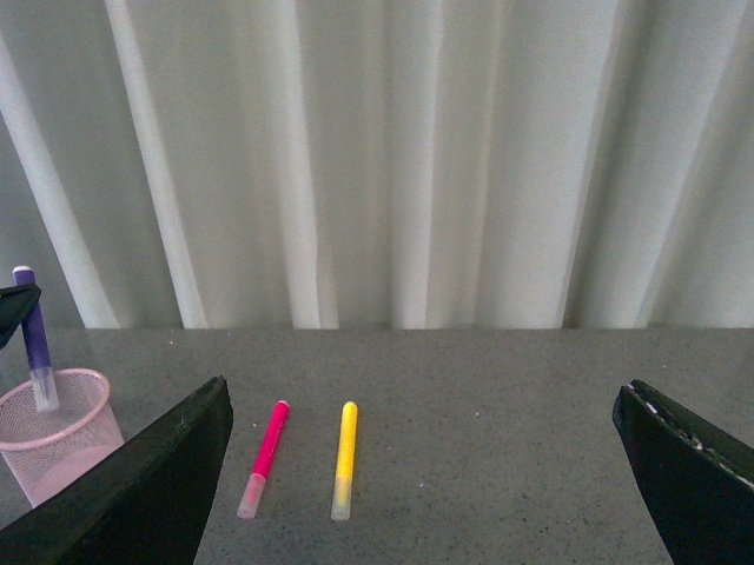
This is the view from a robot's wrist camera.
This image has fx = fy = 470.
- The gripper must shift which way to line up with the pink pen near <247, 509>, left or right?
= left
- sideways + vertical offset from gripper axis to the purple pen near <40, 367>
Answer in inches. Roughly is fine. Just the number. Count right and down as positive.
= [-12, 7]
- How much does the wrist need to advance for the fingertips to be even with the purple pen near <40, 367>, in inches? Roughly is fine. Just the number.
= 9
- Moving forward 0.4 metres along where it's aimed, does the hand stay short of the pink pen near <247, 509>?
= No.
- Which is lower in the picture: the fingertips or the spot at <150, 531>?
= The spot at <150, 531>.
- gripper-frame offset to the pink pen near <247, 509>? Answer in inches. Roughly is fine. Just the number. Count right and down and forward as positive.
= [-5, 12, 7]
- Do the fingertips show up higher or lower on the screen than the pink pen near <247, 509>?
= Higher.
